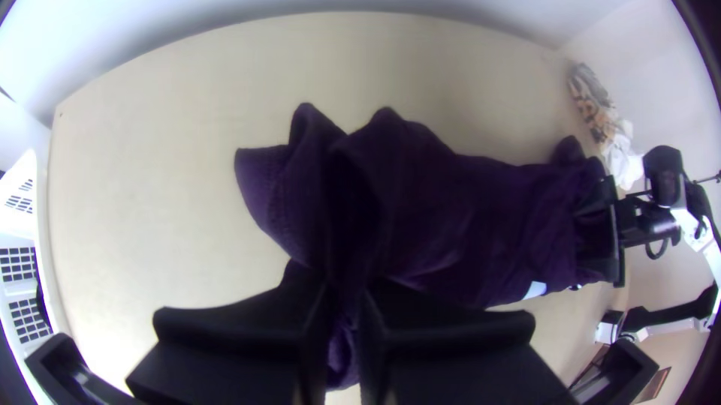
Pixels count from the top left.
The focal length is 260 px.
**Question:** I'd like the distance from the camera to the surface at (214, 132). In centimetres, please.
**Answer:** 23 cm

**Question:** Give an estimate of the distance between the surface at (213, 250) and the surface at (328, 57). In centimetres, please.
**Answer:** 24 cm

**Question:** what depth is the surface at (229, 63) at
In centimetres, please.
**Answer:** 24 cm

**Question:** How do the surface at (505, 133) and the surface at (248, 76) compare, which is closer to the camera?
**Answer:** The surface at (248, 76)

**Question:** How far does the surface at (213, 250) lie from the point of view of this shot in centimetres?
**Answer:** 22 cm

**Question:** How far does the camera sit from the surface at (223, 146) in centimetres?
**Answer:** 23 cm

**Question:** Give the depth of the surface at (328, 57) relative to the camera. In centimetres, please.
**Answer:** 26 cm

